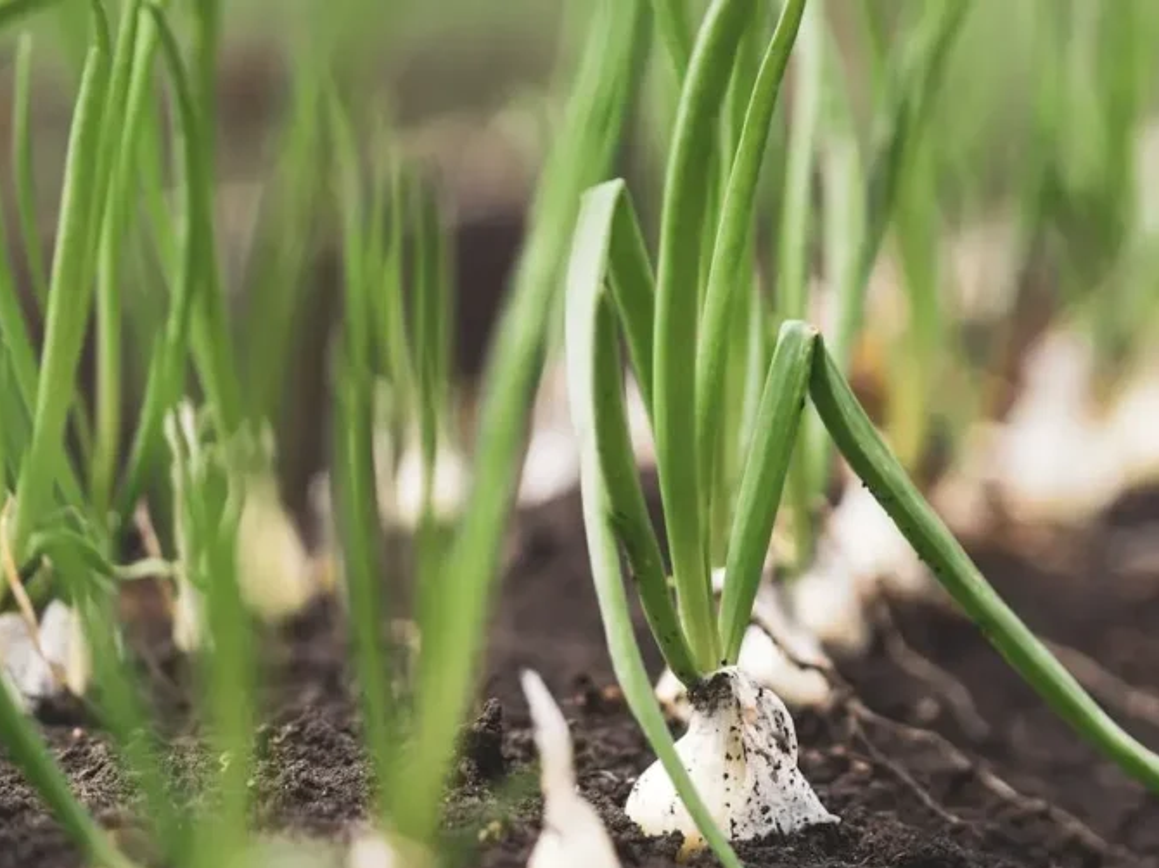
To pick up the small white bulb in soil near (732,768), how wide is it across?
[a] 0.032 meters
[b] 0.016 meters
a
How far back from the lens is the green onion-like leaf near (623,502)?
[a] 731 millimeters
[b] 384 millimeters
b
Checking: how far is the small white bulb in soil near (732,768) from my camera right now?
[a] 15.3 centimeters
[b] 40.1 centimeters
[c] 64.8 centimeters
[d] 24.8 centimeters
b
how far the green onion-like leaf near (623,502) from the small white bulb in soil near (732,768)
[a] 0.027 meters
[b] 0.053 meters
b
